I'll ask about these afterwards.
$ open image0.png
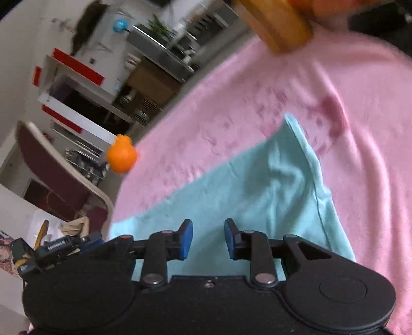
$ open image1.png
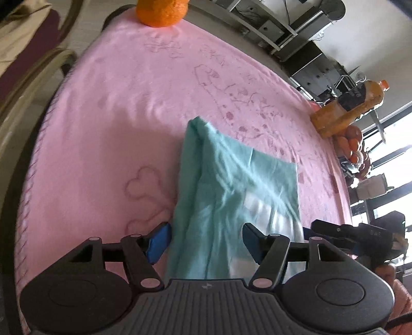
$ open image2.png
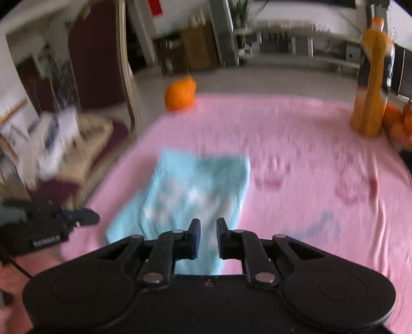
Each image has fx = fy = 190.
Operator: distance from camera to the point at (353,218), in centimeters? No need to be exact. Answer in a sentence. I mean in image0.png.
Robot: The depth of the point at (353,218) is 9 cm.
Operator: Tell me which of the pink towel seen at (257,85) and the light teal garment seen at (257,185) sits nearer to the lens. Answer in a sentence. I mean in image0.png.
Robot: Comparing the pink towel seen at (257,85) with the light teal garment seen at (257,185), the nearer to the camera is the light teal garment.
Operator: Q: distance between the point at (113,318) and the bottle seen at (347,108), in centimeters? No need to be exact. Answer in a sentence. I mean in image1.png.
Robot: Measured point to point, the point at (113,318) and the bottle seen at (347,108) are 58 cm apart.
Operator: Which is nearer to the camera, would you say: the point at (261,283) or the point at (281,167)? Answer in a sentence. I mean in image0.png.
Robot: Between the point at (261,283) and the point at (281,167), the one that comes first in depth is the point at (261,283).
